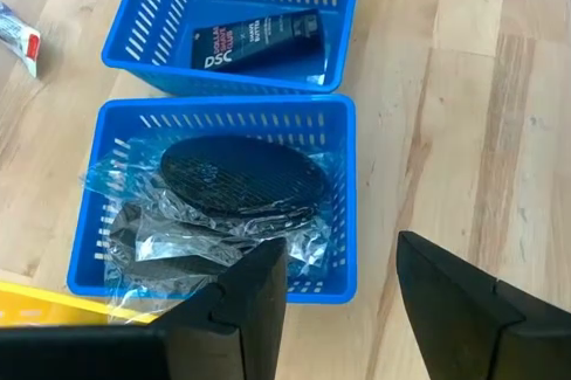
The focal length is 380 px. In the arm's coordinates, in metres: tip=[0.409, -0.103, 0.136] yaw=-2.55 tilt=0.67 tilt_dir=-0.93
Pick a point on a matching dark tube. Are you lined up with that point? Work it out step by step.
Matching dark tube: pixel (255, 41)
Spot straight below the gripper: (331, 272)
Offset right in the image ≈ -0.051 m
Offset up in the image ≈ 0.163 m
Image right, in the arm's axes = (cos(yaw), sin(yaw)) = (cos(-2.55), sin(-2.55)) = (-0.830, -0.558)
Image up, in the arm's axes = (-sin(yaw), cos(yaw)) = (0.558, -0.830)
Move = offset right × image right + offset up × image up = -0.051 × (-0.830, -0.558) + 0.163 × (0.558, -0.830) = (0.133, -0.107) m
Target = tip + move = (0.409, -0.103) + (0.133, -0.107) = (0.542, -0.210) m
Distance to move = √(0.133² + (-0.107)²) = 0.171 m
Lined up (within 0.02 m)? 0.171 ≥ 0.02, so no
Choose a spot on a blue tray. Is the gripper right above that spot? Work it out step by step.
Blue tray: pixel (330, 218)
Spot straight below the gripper: (331, 272)
Offset right in the image ≈ 0.000 m
Offset up in the image ≈ 0.028 m
Image right, in the arm's axes = (cos(yaw), sin(yaw)) = (cos(-2.55), sin(-2.55)) = (-0.830, -0.558)
Image up, in the arm's axes = (-sin(yaw), cos(yaw)) = (0.558, -0.830)
Move = offset right × image right + offset up × image up = 0.000 × (-0.830, -0.558) + 0.028 × (0.558, -0.830) = (0.016, -0.023) m
Target = tip + move = (0.409, -0.103) + (0.016, -0.023) = (0.425, -0.126) m
Distance to move = √(0.016² + (-0.023)²) = 0.028 m
Lined up (within 0.02 m)? 0.028 ≥ 0.02, so no
